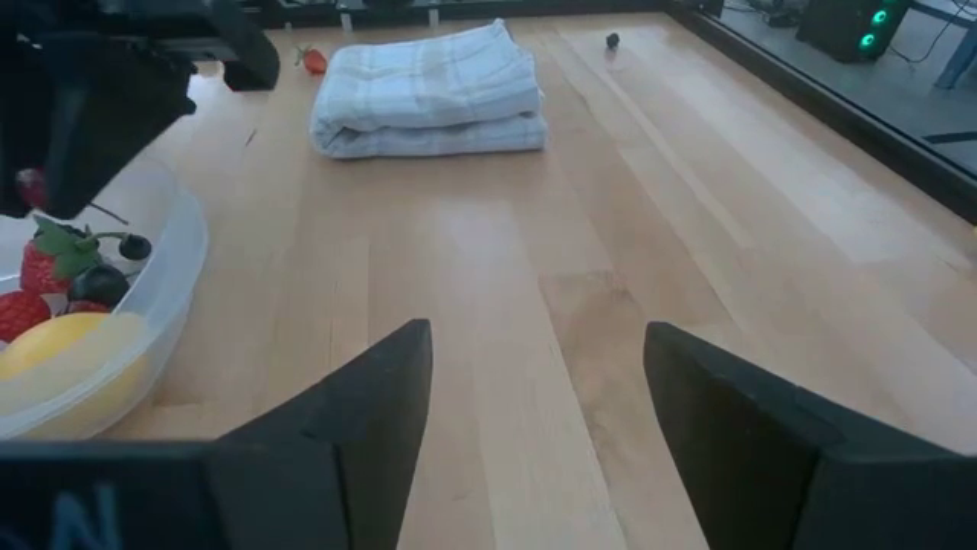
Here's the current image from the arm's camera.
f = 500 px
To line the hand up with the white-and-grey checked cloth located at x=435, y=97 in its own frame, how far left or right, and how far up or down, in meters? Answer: Left 0.048 m, up 0.049 m
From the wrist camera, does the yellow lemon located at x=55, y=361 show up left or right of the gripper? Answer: Left
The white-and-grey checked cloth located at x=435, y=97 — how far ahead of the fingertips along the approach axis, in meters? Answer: Approx. 0.283 m
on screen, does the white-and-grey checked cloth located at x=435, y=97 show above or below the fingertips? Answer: Above
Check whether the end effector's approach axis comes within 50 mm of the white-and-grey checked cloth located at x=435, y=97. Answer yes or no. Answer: No
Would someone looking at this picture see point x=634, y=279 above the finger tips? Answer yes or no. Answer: Yes
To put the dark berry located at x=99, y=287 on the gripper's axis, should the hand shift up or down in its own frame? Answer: Down
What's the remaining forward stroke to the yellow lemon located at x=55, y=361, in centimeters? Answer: Approx. 5.7 cm
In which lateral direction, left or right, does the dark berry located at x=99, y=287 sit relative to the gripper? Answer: Left
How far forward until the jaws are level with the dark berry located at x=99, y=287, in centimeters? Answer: Approx. 12.1 cm
